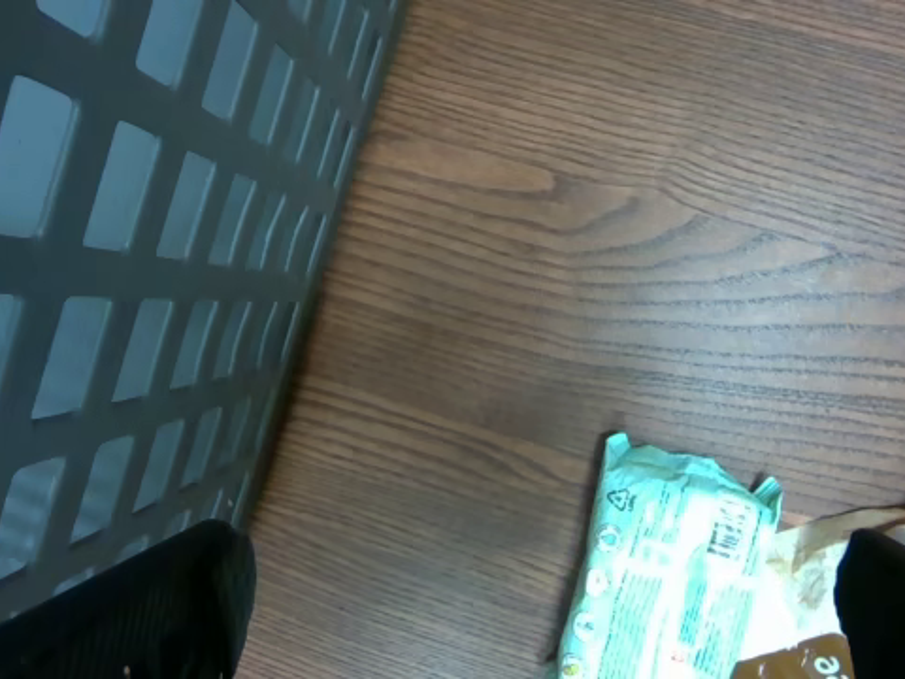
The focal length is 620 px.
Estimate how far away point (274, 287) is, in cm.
23.0
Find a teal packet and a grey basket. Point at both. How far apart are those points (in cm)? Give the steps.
Teal packet: pixel (681, 529), depth ≈ 25.7 cm
Grey basket: pixel (149, 123), depth ≈ 13.0 cm
Gap in the image plane ≈ 19.1 cm
Depth gap = 25.7 - 13.0 = 12.7 cm
Straight-line distance = √(gap in the image plane² + depth gap²) = √(19.1² + 12.7²) = 22.9 cm
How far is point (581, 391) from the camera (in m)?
0.282
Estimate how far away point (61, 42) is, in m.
0.102
